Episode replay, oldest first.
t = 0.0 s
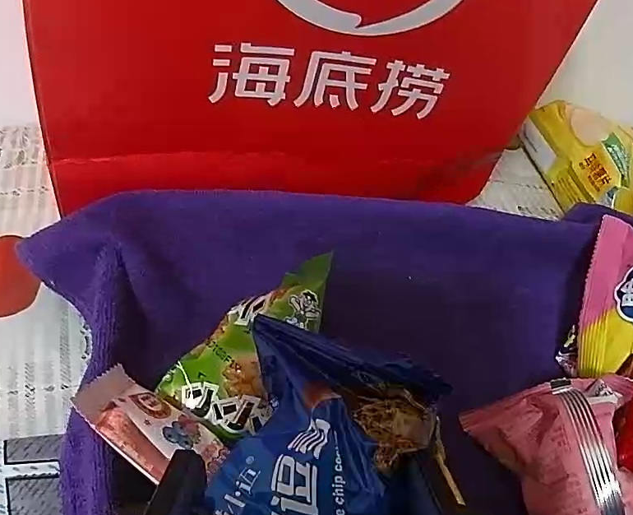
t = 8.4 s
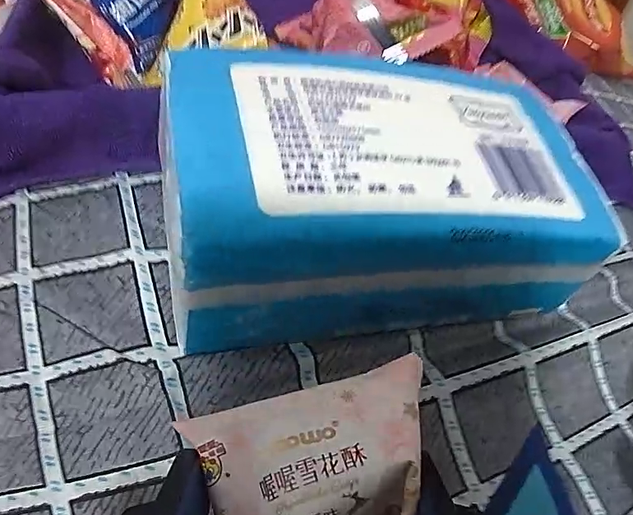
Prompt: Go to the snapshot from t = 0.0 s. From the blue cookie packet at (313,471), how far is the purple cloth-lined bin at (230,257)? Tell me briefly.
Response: Just about 0.128 m.

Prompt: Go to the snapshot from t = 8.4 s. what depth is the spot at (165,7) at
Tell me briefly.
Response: The spot at (165,7) sits about 0.205 m away.

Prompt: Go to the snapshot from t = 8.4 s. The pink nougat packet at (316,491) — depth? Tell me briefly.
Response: The camera is 0.101 m from the pink nougat packet at (316,491).

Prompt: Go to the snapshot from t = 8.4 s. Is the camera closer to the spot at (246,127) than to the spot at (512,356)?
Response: Yes.

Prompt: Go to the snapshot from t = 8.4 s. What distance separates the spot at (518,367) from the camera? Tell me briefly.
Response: The depth is 0.181 m.

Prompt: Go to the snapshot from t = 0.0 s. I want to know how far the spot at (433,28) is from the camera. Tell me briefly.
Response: Its depth is about 0.179 m.

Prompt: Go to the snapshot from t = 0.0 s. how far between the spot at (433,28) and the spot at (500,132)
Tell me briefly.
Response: About 0.079 m, straight-line.

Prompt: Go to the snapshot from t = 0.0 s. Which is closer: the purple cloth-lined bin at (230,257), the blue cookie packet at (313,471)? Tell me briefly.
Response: I'd say the blue cookie packet.

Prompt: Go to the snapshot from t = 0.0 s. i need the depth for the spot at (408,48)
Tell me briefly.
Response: It's roughly 0.184 m from the lens.

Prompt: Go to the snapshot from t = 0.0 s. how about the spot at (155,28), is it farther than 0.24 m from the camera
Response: No.

